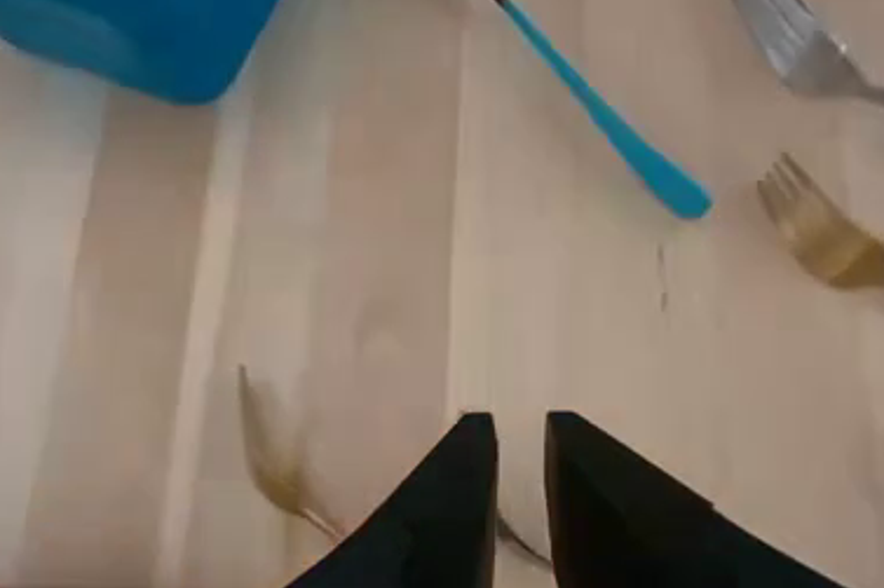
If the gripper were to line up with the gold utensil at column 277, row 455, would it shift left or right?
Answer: I'm going with left.
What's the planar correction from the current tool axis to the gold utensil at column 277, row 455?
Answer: The gripper should go 0.068 m to the left and 0.080 m down.
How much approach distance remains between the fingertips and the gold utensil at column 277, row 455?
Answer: About 0.130 m along the axis.
